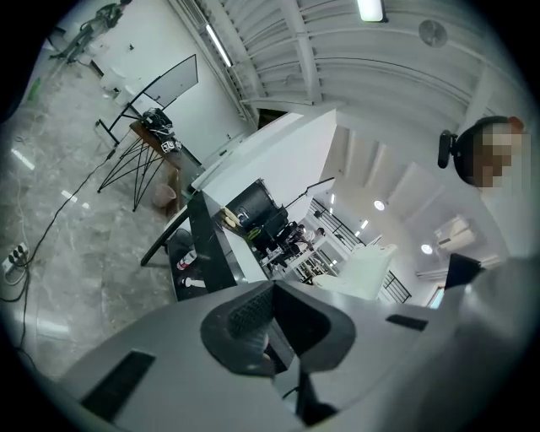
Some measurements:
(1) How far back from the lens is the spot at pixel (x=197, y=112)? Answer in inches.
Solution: 118.4 inches
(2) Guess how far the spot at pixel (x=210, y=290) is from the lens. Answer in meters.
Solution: 0.453 meters
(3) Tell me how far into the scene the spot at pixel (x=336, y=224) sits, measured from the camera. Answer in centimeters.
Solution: 652.5 centimeters
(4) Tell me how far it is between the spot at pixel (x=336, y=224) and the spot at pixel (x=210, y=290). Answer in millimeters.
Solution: 7141 millimeters
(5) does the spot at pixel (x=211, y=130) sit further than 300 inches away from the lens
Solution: nope
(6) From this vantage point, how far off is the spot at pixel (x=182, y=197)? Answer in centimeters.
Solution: 170.1 centimeters
